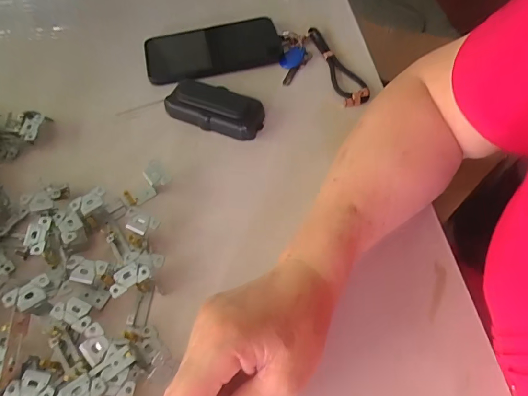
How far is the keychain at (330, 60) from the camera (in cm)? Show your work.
Endpoints: (282, 32), (349, 107)
True size ~ 11.8 cm
Apparent size = sqrt((349 - 282)**2 + (107 - 32)**2) = 101 px
Focal length ~ 370 px
Depth = focal length * true size / apparent size = 370 * 11.8 / 101 = 43.2 cm
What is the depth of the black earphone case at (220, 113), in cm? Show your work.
Endpoints: (165, 98), (263, 126)
True size ~ 11.1 cm
Apparent size = sqrt((263 - 165)**2 + (126 - 98)**2) = 102 px
Depth = focal length * true size / apparent size = 370 * 11.1 / 102 = 40.3 cm
